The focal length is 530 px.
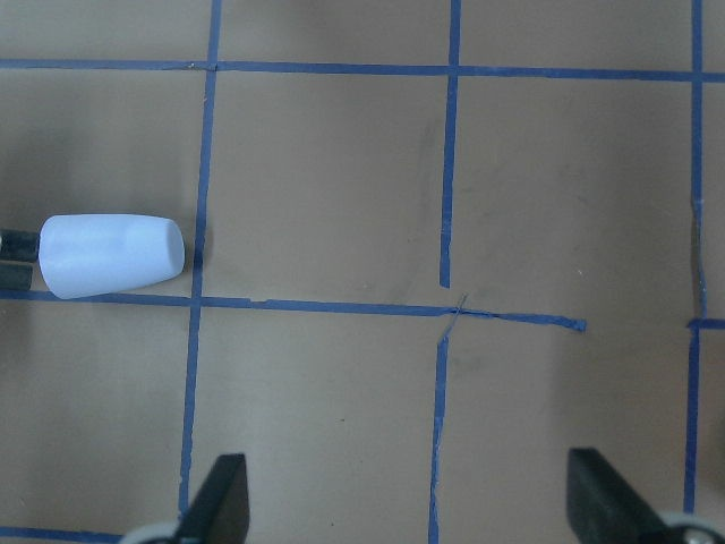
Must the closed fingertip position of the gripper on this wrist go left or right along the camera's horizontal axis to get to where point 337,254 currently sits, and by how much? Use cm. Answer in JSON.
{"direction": "left", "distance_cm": 3.9}

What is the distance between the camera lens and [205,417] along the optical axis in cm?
51.5

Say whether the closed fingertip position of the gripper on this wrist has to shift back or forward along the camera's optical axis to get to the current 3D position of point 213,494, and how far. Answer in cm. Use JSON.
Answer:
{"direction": "back", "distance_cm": 3.8}

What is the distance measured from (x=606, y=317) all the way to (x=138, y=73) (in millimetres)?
523

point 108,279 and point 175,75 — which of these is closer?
point 108,279

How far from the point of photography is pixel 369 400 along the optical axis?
0.508 meters

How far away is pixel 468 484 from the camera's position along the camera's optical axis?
50.0 centimetres

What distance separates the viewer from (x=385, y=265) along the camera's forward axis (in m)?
0.514

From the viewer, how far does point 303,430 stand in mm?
510

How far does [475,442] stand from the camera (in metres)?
0.502

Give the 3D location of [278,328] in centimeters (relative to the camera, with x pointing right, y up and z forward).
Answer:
(-8.4, -5.3, 51.6)

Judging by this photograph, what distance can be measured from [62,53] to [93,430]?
38.4cm

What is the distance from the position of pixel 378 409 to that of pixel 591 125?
0.345 meters

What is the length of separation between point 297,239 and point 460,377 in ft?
0.681

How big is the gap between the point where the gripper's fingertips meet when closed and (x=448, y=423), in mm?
361

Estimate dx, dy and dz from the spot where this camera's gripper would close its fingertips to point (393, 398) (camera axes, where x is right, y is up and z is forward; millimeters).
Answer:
(16, -62, 347)

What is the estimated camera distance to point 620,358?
500 millimetres

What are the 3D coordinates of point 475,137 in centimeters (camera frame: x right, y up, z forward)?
(10.9, 13.4, 51.5)

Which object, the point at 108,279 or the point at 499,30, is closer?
the point at 108,279

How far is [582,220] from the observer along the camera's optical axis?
19.97 inches

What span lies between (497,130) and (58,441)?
1.743 feet

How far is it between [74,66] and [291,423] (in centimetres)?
42.4

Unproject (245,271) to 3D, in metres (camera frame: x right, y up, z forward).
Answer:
(-0.117, 0.003, 0.520)

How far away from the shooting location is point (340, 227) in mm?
517
